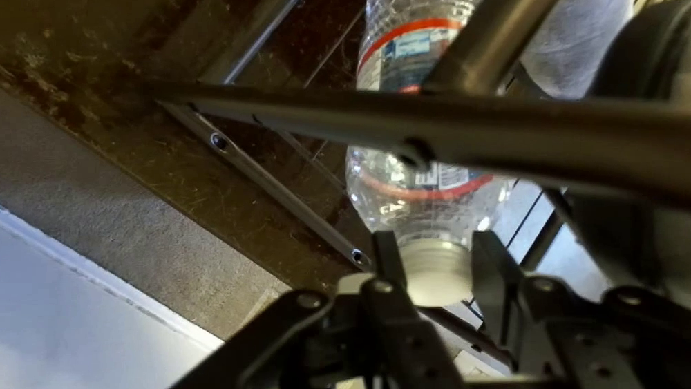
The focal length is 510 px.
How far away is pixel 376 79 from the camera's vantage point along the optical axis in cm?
18.8

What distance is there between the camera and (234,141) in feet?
1.355

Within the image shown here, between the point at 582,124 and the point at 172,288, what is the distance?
1.228m

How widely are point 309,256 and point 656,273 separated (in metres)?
0.372

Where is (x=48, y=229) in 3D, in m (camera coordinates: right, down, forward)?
(-0.602, 0.072, 1.029)

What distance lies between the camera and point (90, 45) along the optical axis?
1.142ft

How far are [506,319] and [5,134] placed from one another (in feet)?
3.550

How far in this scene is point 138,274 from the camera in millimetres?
1146

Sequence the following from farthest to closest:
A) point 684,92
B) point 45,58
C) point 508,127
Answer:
point 45,58
point 684,92
point 508,127

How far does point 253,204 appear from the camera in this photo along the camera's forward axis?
432mm

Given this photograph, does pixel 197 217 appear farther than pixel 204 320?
No

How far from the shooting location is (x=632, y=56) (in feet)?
0.376

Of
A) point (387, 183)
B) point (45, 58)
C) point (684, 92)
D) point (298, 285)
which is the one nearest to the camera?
point (684, 92)

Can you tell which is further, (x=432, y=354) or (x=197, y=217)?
(x=197, y=217)

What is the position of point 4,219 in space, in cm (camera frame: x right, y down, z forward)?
(-65.1, 4.8, 96.8)

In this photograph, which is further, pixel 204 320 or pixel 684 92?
pixel 204 320

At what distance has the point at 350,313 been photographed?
0.124m

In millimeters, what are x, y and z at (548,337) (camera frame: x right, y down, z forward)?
(40, 28, 100)

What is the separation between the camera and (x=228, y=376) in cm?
9.3

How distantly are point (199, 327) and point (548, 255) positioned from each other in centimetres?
101.0

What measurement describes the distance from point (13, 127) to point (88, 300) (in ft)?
1.184

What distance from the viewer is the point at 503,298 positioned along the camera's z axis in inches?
5.37

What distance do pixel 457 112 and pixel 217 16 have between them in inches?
13.45
